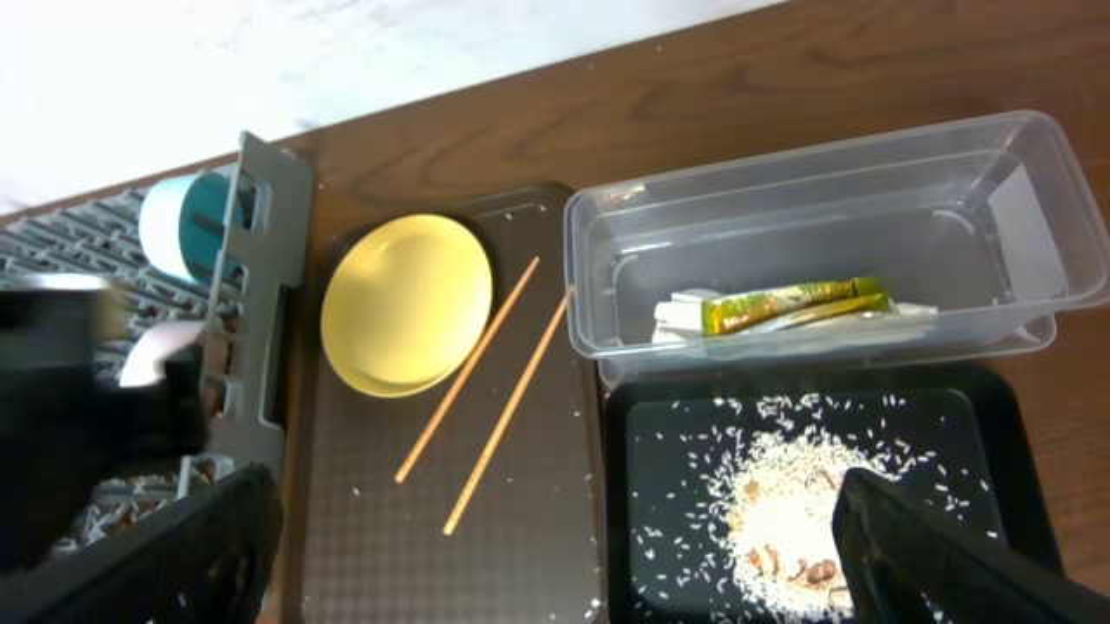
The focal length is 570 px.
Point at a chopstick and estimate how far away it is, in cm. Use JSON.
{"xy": [510, 300], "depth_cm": 53.0}
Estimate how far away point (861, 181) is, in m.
0.422
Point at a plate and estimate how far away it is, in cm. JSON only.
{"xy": [410, 288], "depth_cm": 56.8}
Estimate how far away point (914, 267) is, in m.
0.431
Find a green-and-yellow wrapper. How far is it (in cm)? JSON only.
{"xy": [734, 312], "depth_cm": 42.8}
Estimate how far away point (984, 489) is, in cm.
37.1
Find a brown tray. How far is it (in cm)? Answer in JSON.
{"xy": [507, 572], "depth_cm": 44.8}
